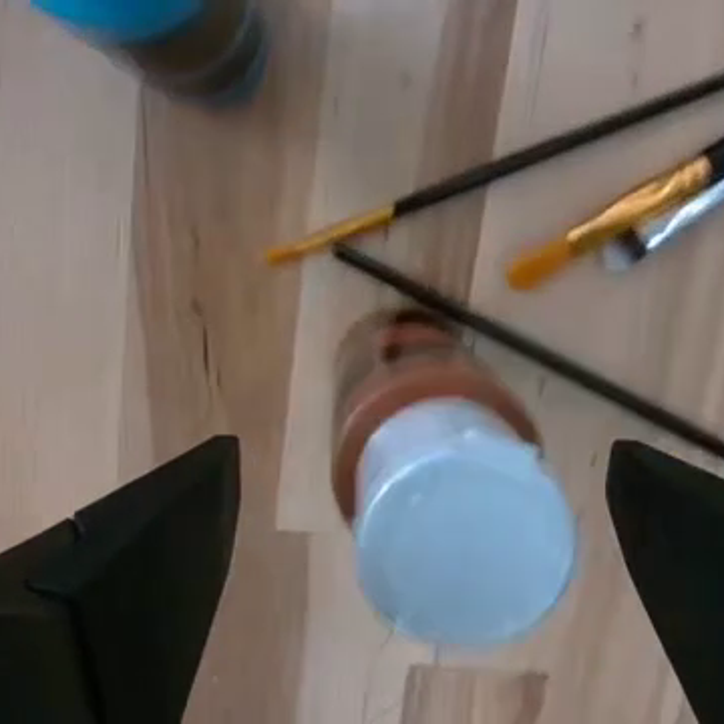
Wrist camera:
Relative to the gripper, how far over to the left or right is the thin brush at 570,371, in mm?
Answer:
right 44
200 mm forward along the gripper axis — would that still leave it short of the thin brush at 570,371? Answer yes or no.
Answer:
no
Tell me how far the end effector's fingertips are from the brown bottle at 443,483. I need it in mm. Number only.
Answer:
32
